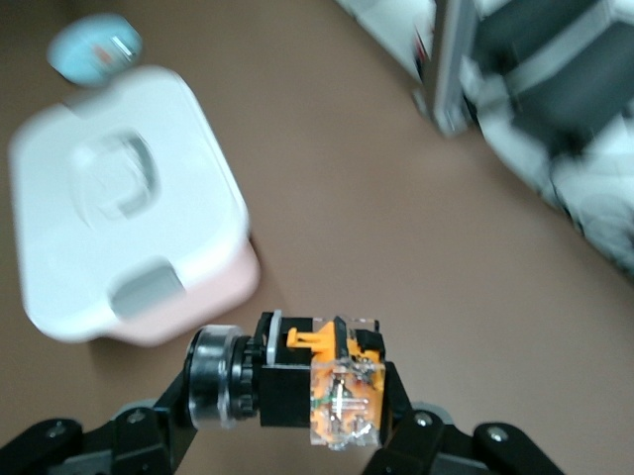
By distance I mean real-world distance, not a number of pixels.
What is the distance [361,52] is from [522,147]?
348 millimetres

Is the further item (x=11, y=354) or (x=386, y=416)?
(x=11, y=354)

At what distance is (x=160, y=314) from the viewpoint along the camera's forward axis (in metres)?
0.424

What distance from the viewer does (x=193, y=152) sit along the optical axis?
43.1 centimetres

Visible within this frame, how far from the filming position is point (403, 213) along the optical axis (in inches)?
20.95

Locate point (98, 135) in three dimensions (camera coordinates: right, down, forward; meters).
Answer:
(-0.273, -0.129, 0.470)

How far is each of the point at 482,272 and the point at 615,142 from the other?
9.57 inches

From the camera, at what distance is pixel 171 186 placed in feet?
1.353

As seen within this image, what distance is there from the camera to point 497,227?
50.1cm

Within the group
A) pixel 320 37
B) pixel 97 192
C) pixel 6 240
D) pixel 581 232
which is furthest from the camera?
pixel 320 37

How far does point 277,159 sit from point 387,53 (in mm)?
298

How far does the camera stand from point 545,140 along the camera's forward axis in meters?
0.501

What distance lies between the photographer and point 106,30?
83.4 centimetres

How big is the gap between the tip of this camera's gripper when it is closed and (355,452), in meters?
0.295

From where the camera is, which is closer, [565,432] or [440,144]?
[565,432]

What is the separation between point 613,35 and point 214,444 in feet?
2.287

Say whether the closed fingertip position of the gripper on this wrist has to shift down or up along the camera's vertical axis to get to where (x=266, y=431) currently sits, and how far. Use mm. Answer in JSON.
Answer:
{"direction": "down", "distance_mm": 156}

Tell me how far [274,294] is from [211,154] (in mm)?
193

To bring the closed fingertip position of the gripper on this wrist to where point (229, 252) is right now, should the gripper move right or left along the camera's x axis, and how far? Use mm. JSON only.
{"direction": "left", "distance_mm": 78}

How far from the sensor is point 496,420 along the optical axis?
397mm

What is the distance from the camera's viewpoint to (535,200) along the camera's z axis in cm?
51.2

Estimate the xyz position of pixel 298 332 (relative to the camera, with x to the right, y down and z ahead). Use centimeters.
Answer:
(-0.7, 3.2, 12.9)

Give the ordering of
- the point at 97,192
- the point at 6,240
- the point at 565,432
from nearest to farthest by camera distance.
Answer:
1. the point at 565,432
2. the point at 97,192
3. the point at 6,240

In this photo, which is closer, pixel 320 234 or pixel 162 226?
pixel 162 226

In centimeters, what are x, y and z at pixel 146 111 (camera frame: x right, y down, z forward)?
(-21.8, -16.1, 47.8)

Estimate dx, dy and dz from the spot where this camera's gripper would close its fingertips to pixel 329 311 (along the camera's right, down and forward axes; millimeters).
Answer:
(23, 30, 317)

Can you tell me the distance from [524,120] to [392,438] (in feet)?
1.725
